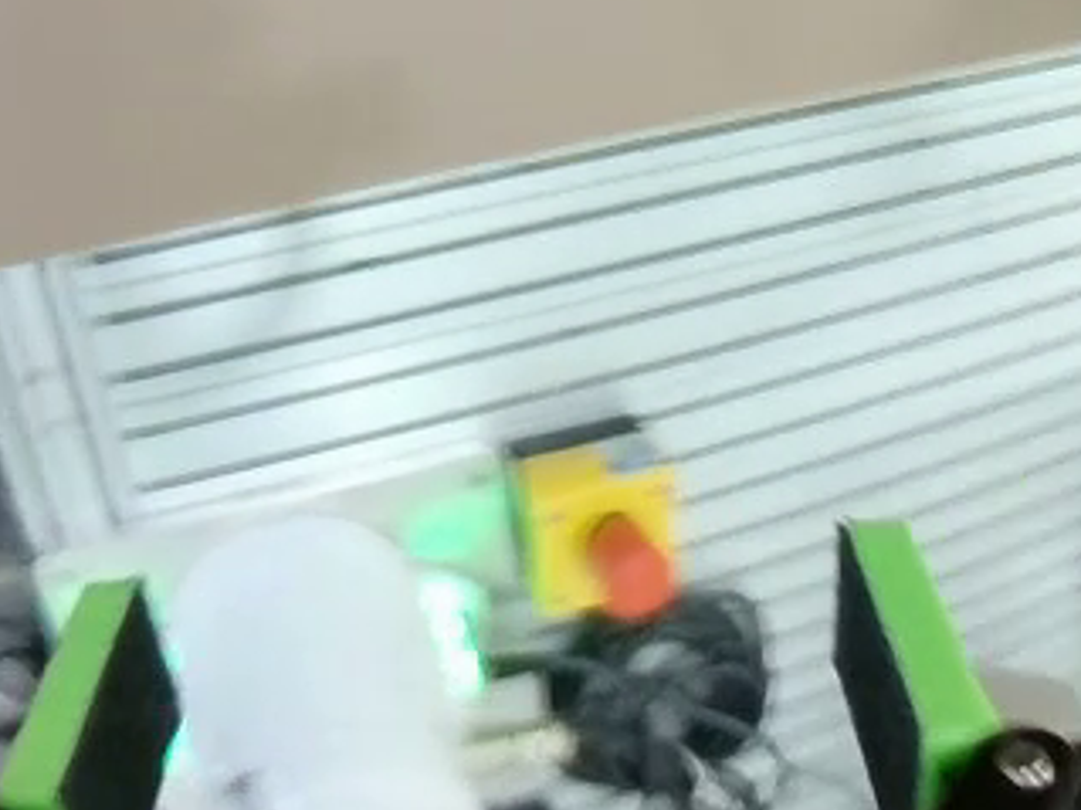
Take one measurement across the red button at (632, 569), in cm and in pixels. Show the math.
Physical size ≈ 5.2 cm
Edges: (617, 512), (644, 614)
Size in pixels = sqrt((644 - 617)^2 + (614 - 512)^2) = 106 px
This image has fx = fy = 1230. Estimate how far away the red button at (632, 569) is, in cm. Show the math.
Distance from the camera = focal length * physical size / size in pixels = 1230 * 5.2 / 106 = 60.3 cm
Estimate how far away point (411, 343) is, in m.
0.602
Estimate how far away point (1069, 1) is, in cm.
47.6
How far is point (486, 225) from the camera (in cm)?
59.2
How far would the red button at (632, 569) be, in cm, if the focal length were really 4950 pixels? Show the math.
Distance from the camera = focal length * physical size / size in pixels = 4950 * 5.2 / 106 = 242.8 cm
